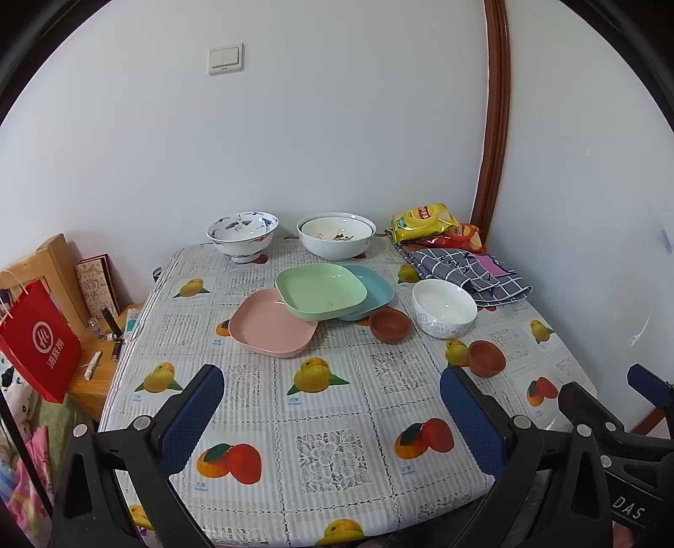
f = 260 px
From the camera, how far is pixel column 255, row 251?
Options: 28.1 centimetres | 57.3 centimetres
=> 57.3 centimetres
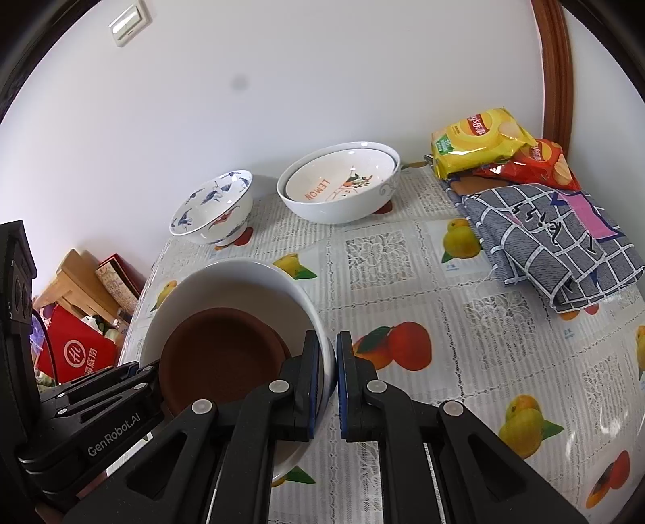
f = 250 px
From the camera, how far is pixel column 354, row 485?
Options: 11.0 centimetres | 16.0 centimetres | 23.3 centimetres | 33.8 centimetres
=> 16.0 centimetres
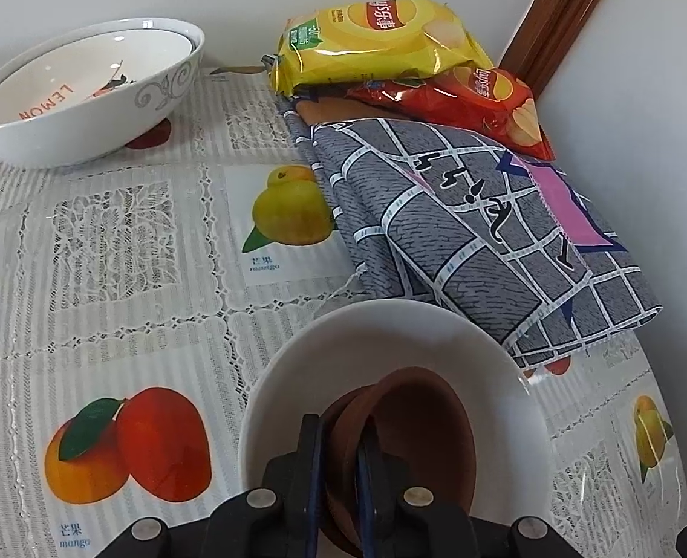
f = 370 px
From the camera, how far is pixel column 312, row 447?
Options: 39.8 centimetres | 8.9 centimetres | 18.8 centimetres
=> 8.9 centimetres
